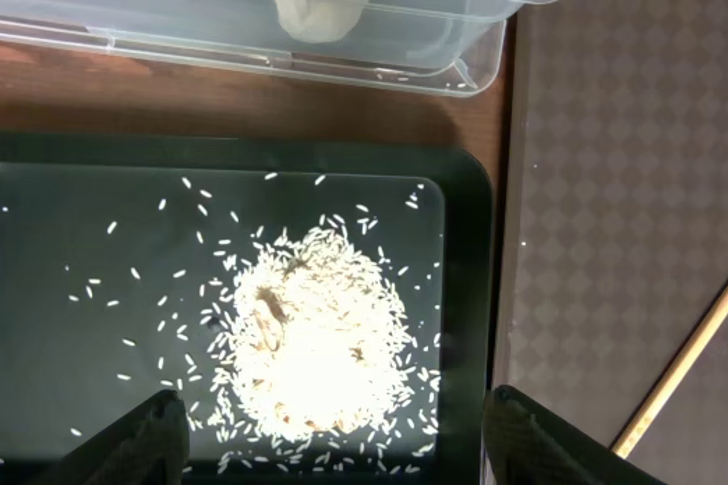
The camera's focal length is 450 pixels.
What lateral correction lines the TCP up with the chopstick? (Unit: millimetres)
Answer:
186 mm right
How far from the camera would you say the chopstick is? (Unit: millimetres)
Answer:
259 mm
